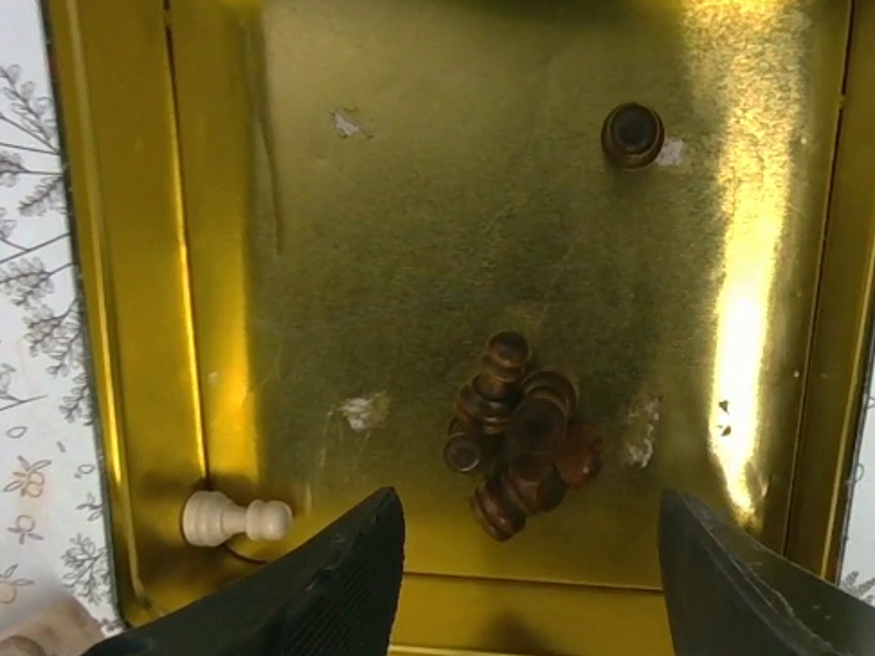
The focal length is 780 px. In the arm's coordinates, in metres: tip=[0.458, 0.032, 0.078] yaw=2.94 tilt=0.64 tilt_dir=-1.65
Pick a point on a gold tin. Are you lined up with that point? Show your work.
Gold tin: at (357, 202)
Going straight down, the gripper lands at: (554, 434)
Error right in the picture: about -0.053 m
Error up in the picture: about 0.059 m
Picture right, in the arm's axes = (cos(yaw), sin(yaw)) = (cos(2.94), sin(2.94)) = (-0.980, 0.200)
Picture up, in the arm's axes = (-sin(yaw), cos(yaw)) = (-0.200, -0.980)
Move = error right * picture right + error up * picture up = -0.053 * (-0.980, 0.200) + 0.059 * (-0.200, -0.980) = (0.040, -0.068) m
Goal = tip + move = (0.458, 0.032) + (0.040, -0.068) = (0.498, -0.036) m
Length of the move = sqrt(0.040^2 + (-0.068)^2) = 0.079 m
Lined up (within 0.02 m)? 0.079 >= 0.02, so no
